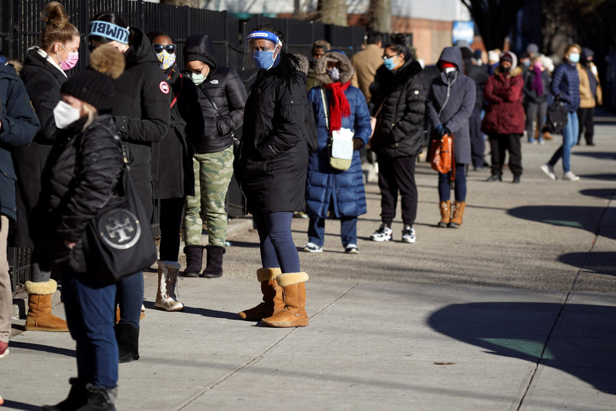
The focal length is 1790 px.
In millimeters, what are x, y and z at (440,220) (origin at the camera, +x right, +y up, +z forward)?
(1554, -173, 20906)

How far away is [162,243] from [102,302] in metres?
4.64

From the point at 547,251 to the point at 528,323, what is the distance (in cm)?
580

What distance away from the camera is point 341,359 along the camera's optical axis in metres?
10.2

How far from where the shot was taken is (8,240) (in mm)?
11023

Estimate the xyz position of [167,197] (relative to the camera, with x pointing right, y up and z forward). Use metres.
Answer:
(-0.96, 0.05, 12.15)

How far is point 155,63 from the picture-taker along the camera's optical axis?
35.6 feet

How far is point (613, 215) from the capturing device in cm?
2172

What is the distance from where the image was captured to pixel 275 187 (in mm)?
11359

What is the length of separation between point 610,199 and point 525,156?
11.6 m

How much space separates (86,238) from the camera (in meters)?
7.83

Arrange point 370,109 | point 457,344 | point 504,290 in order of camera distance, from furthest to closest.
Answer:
1. point 370,109
2. point 504,290
3. point 457,344

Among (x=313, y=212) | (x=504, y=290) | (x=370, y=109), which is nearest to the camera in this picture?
(x=504, y=290)

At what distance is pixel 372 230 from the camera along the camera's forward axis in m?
20.1

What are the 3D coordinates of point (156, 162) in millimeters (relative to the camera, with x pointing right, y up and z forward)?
(-1032, 289, 12141)

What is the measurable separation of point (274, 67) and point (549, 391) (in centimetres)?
341

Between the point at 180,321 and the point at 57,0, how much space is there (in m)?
3.06

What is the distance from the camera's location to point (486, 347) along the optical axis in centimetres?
1070

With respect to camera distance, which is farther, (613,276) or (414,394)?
(613,276)

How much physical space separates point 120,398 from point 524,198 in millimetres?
16403

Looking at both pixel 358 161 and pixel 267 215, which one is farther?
pixel 358 161

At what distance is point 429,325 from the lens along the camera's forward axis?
11781mm

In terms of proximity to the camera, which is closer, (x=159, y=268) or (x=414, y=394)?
(x=414, y=394)
